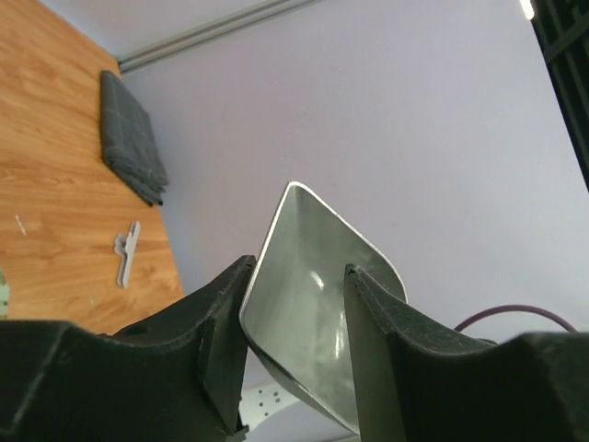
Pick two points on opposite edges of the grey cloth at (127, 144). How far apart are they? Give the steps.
Actual size ≈ 28.3 cm
Endpoints: (105, 71), (144, 200)
Size in pixels = √((144 - 105)² + (200 - 71)²) = 135 px
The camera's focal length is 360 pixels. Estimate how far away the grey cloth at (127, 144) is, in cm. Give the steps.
Depth = focal length × actual size / size in pixels = 360 × 28.3 / 135 = 75.5 cm
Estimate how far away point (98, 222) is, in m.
0.599
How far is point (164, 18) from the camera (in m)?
0.796
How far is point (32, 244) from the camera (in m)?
0.457
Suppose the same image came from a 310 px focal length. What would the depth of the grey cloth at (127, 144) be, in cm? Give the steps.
Depth = focal length × actual size / size in pixels = 310 × 28.3 / 135 = 65.0 cm
